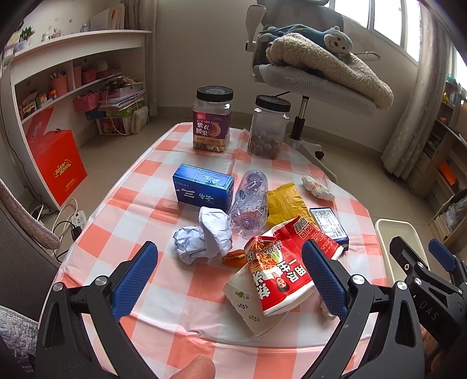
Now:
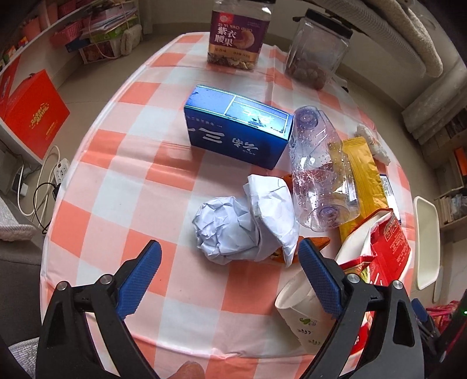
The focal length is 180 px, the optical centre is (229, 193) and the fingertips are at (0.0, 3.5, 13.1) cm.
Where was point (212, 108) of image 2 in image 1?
[187, 176]
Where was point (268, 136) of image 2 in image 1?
[216, 189]
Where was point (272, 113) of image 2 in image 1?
[220, 177]
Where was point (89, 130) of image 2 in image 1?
[113, 187]
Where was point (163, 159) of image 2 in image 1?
[160, 207]
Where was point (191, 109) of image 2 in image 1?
[176, 177]
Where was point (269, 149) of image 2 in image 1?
[219, 198]
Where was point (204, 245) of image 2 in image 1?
[179, 249]
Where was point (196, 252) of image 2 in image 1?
[175, 257]
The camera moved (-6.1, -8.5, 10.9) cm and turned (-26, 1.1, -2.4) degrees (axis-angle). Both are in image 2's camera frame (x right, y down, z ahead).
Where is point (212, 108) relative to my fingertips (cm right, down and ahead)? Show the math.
In image 1: (187, 176)
Lens distortion: small
Without the rotation = (187, 176) rotated by (26, -1.1, 2.4) degrees = (179, 80)
Disparity in x = 179 − 212 = -33 px
Pixels from centre = 179 − 229 = -50 px
Depth = (focal length × move right − pixels from centre × move ahead) ÷ disparity = (180 × (-6.1) − (-50) × 10.9) ÷ (-33) = (-1098 − (-545)) ÷ (-33) = -553 ÷ (-33) = 16.8 cm
Right of the camera ≈ -1.8 cm
Down from the camera ≈ -8.7 cm
Offset = (right, down, depth) − fingertips = (-1.8, -8.7, 16.8) − (0.0, 3.5, 13.1) = (-1.8, -12.2, 3.7) cm
Between the fingers? no
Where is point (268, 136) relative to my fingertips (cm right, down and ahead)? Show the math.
In image 1: (216, 189)
Lens distortion: small
Without the rotation = (216, 189) rotated by (26, -1.1, 2.4) degrees = (213, 99)
Disparity in x = 213 − 268 = -55 px
Pixels from centre = 213 − 229 = -16 px
Depth = (focal length × move right − pixels from centre × move ahead) ÷ disparity = (180 × (-6.1) − (-16) × 10.9) ÷ (-55) = (-1098 − (-174.4)) ÷ (-55) = -923.6 ÷ (-55) = 16.8 cm
Right of the camera ≈ 3.8 cm
Down from the camera ≈ -5.6 cm
Offset = (right, down, depth) − fingertips = (3.8, -5.6, 16.8) − (0.0, 3.5, 13.1) = (3.8, -9.1, 3.7) cm
Between the fingers? no
